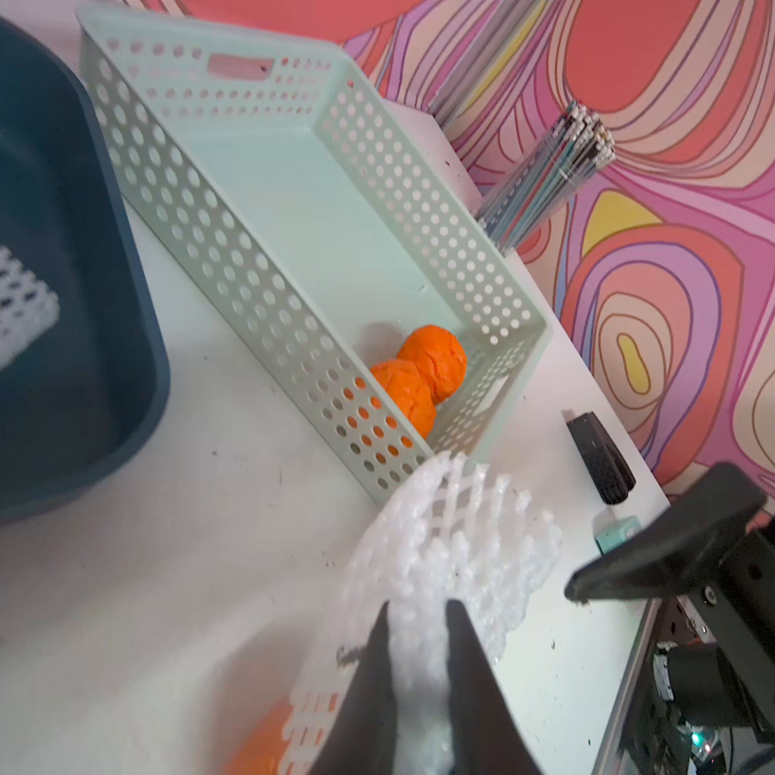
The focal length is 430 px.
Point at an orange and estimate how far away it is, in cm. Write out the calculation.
Location: (433, 351)
Edge pixels: (414, 331), (459, 387)
Span in pixels = √((459 - 414)² + (387 - 331)²) = 72 px
Real span ≈ 5.6 cm
Depth = focal length × real span / span in pixels = 430 × 5.6 / 72 = 33.4 cm
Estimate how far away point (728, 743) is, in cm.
43.2
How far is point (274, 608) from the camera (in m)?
0.240
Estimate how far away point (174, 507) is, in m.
0.230
